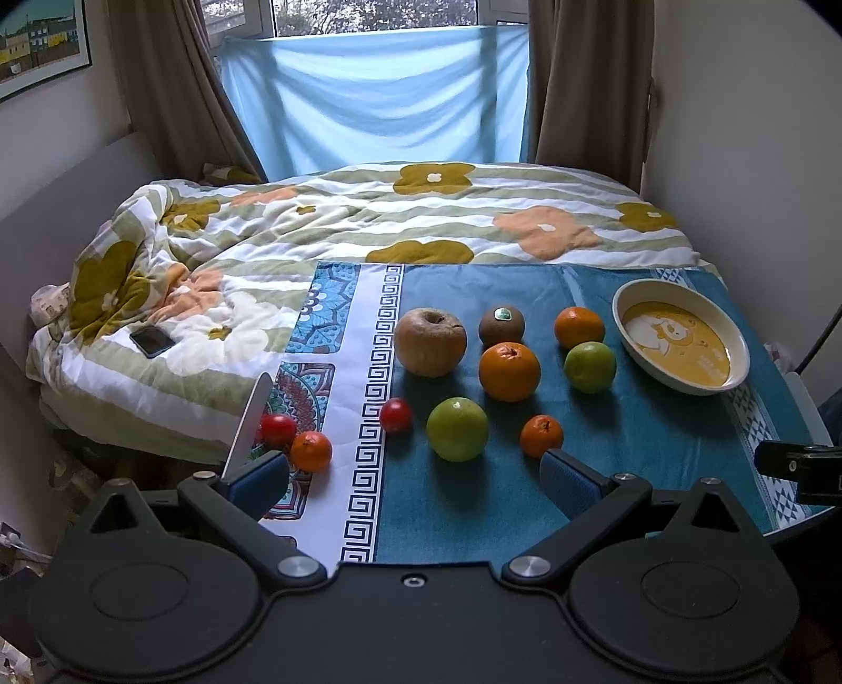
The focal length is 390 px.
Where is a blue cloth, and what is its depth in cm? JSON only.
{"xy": [525, 504], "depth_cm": 31.5}
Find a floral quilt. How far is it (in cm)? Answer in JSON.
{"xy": [368, 221], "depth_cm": 112.1}
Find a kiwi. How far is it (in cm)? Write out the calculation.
Pixel: (501, 325)
Edge pixels: (478, 330), (525, 321)
Apparent size = sqrt((525 - 478)^2 + (330 - 321)^2) = 48 px
True size ≈ 5.5 cm
Depth = focal length * true size / apparent size = 390 * 5.5 / 48 = 44.7 cm
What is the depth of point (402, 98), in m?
1.431
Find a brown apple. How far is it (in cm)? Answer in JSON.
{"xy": [430, 341], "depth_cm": 37.9}
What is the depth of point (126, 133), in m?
1.157
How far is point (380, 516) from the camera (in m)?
0.316
